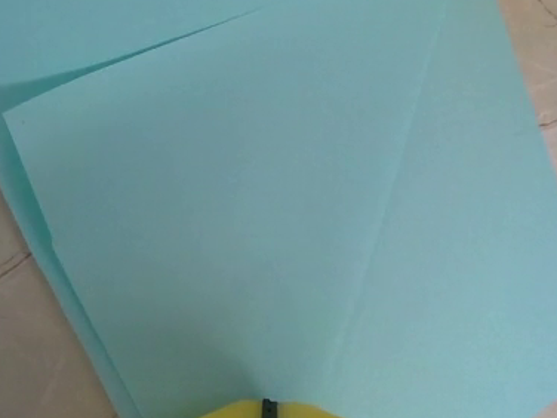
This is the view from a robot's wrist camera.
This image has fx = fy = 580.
(1) what is distance between the point at (322,104) and the point at (206,168)
[A] 2.3 centimetres [B] 4.8 centimetres
Solution: A
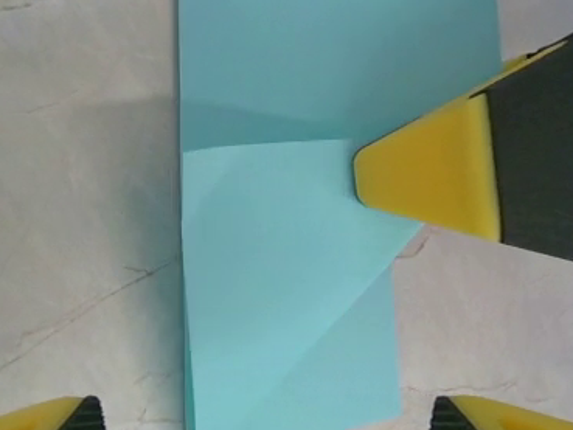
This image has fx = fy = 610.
(2) what is distance between the point at (208,11) and the point at (510,180)
[A] 10.6 centimetres [B] 6.3 centimetres
Solution: A
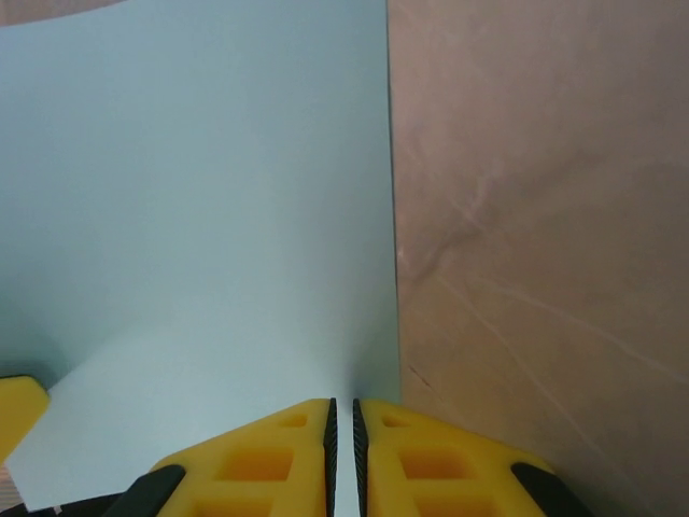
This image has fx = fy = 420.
(3) what is distance between the point at (277,78) and the point at (70,376)
[A] 17.5 centimetres [B] 12.0 centimetres
Solution: B
